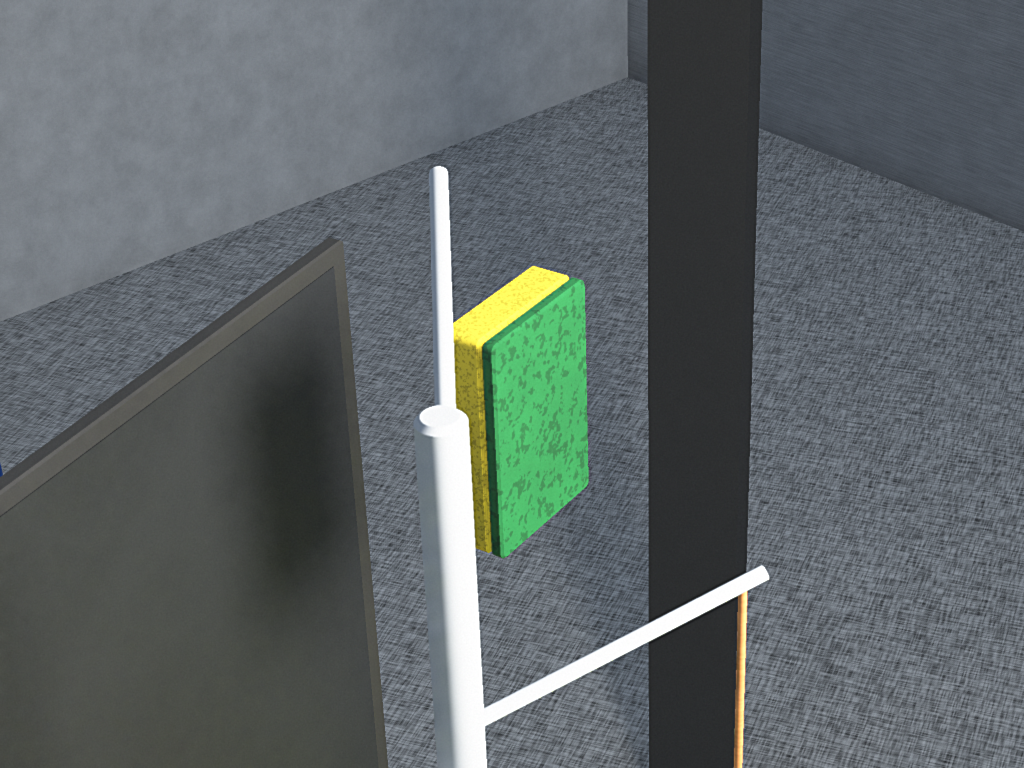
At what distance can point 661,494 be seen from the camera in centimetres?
231.6

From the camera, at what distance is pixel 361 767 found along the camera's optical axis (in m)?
1.049

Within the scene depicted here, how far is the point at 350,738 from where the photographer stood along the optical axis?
40.61 inches

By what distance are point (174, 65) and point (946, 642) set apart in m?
1.743

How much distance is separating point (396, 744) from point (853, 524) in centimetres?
79.0

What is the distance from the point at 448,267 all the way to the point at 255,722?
1.031 feet

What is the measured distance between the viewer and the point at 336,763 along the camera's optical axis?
3.363 feet

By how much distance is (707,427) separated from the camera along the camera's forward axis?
7.374 feet

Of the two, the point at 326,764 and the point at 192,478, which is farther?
the point at 326,764

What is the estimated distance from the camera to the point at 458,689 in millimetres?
654

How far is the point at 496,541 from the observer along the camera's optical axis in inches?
31.97

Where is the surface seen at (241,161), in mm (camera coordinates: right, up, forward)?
(-503, 414, 3878)

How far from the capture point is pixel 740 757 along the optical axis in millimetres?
722

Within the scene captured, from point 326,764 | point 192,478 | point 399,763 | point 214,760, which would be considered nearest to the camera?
point 192,478

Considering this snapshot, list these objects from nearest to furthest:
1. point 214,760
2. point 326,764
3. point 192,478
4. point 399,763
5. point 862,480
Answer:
point 192,478 < point 214,760 < point 326,764 < point 399,763 < point 862,480

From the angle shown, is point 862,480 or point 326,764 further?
point 862,480

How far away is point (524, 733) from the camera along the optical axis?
266.7cm

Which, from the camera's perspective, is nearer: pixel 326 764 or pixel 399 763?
pixel 326 764

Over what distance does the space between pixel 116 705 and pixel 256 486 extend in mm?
114

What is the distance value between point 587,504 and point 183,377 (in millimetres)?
2288

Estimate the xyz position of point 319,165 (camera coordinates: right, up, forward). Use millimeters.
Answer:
(-370, 420, 4008)

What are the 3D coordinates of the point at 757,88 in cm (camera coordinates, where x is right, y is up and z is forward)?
(24.3, 29.2, 206.4)

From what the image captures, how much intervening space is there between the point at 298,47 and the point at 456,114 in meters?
0.443
